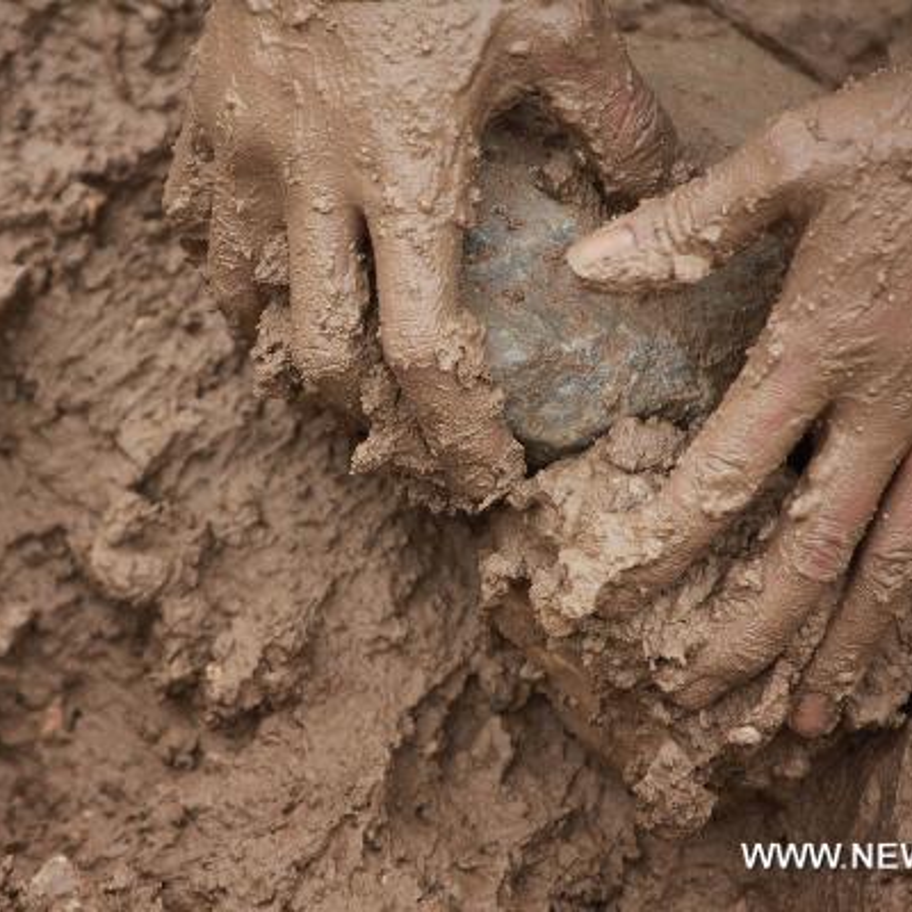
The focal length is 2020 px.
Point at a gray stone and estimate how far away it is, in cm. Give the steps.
Location: (600, 331)
Opposite edges: (527, 454), (728, 30)
Size in pixels = √((728 - 527)² + (454 - 30)²) = 469 px
True size ≈ 11.5 cm
Depth = focal length · true size / size in pixels = 2020 · 11.5 / 469 = 49.5 cm
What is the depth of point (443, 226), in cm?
46.7
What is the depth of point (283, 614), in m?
0.548
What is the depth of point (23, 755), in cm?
57.8
